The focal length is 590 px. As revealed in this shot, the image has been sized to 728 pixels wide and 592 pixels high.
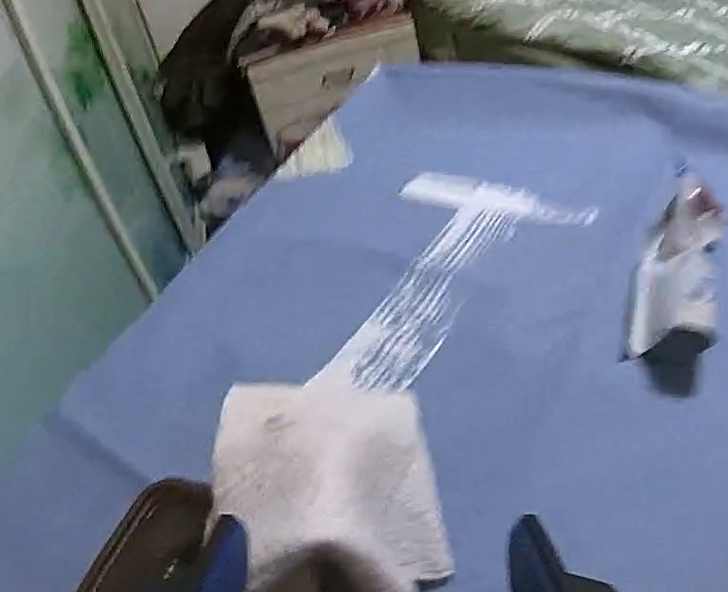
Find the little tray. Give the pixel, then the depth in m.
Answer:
(139, 558), 0.165 m

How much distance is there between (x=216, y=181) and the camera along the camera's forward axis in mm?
1966

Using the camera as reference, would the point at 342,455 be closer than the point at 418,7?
Yes

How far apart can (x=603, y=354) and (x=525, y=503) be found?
0.250 ft

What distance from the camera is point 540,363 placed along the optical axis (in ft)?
0.751

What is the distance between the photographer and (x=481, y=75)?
0.435 metres

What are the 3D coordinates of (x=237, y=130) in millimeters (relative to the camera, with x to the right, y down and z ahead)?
(-437, -584, 1967)

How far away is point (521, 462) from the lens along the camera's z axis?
195mm

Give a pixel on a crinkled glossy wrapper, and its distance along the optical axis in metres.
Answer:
(678, 285), 0.218 metres

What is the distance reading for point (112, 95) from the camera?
55.07 inches

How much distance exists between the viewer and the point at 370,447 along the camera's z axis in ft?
0.553

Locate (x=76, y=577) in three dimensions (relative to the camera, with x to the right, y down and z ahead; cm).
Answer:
(-11.5, 10.7, 19.3)

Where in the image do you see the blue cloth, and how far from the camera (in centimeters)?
(525, 142), 37.1 centimeters

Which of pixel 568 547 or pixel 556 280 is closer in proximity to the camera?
pixel 568 547

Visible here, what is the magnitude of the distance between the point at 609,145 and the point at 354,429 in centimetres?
27.6

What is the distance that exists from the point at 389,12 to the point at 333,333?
1.921 meters

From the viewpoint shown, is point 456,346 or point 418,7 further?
point 418,7

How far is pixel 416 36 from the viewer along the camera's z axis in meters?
1.872

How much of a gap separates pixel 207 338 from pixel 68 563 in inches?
5.19

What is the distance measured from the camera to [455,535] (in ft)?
0.584

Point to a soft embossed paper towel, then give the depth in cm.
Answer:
(325, 486), 14.9 cm
